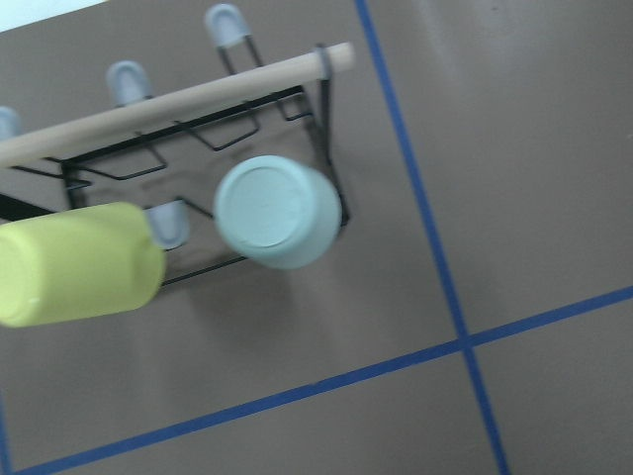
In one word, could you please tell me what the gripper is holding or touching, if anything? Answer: Nothing
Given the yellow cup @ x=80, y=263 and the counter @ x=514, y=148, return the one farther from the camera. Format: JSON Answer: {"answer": "counter"}
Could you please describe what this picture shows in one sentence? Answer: A yellow-green cup and a pale blue cup are on a black wire rack with a light-coloured rod, on a grey surface marked with blue lines.
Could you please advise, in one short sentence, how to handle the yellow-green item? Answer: Grip it gently around its sides and lift it clear of the wires without snagging them.
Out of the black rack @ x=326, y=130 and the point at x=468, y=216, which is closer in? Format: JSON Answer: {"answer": "black rack @ x=326, y=130"}
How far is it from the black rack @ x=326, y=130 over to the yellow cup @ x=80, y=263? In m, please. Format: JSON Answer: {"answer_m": 0.182}
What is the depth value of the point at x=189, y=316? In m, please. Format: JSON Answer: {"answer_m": 0.403}
